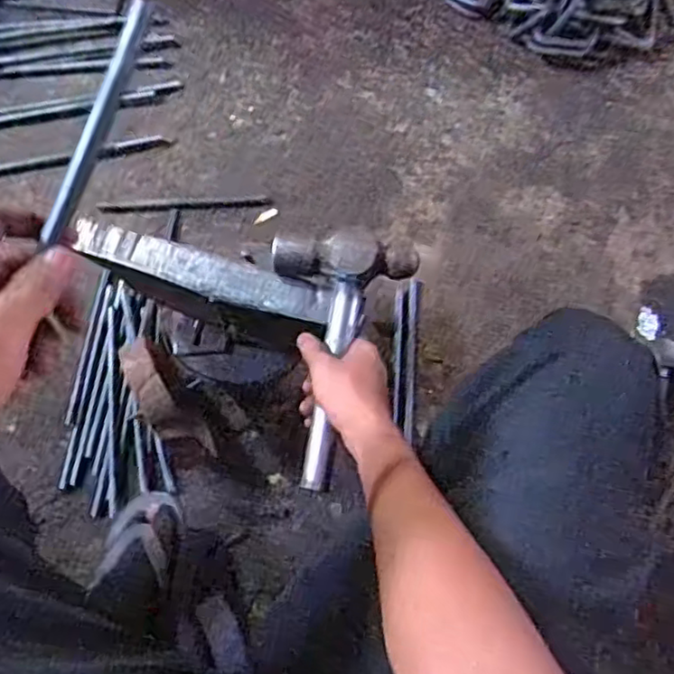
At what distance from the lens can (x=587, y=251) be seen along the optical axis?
3.533ft

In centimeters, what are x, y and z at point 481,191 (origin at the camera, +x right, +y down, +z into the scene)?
(24.8, -25.1, 111.2)

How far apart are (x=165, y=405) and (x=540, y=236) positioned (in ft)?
2.207

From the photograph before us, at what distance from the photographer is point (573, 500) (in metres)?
1.016

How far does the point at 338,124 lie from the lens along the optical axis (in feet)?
3.748

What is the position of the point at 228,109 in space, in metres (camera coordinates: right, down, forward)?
(-0.194, -0.406, 1.155)

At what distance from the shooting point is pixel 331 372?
557mm

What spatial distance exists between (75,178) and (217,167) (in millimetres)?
805

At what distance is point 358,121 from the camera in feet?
3.748

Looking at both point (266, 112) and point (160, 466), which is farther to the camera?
point (266, 112)

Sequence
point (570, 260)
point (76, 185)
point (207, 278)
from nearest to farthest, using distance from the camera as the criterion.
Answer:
point (76, 185) → point (207, 278) → point (570, 260)

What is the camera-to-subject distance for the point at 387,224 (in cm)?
106.6

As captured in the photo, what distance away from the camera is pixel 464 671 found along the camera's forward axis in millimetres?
341

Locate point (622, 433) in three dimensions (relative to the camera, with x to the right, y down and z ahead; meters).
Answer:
(0.456, 0.154, 1.032)

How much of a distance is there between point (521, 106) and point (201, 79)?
0.584 m

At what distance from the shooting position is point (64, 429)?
37.37 inches

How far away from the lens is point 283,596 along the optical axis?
2.894 feet

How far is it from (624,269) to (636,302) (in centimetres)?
6.0

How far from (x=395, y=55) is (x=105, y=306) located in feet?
2.294

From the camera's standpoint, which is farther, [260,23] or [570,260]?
[260,23]

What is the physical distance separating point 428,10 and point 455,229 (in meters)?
0.470

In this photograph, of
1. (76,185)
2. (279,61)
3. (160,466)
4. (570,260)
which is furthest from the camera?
(279,61)

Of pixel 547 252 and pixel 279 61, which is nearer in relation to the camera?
pixel 547 252
